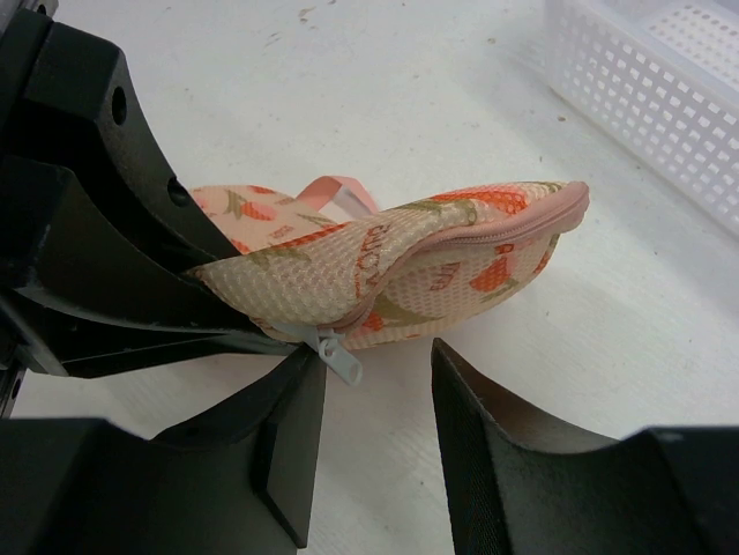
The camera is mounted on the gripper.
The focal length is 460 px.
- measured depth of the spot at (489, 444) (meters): 0.073
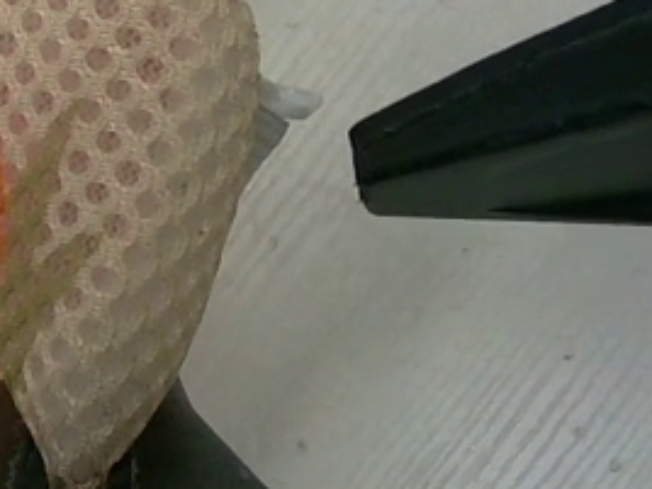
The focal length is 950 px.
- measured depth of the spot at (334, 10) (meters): 0.268
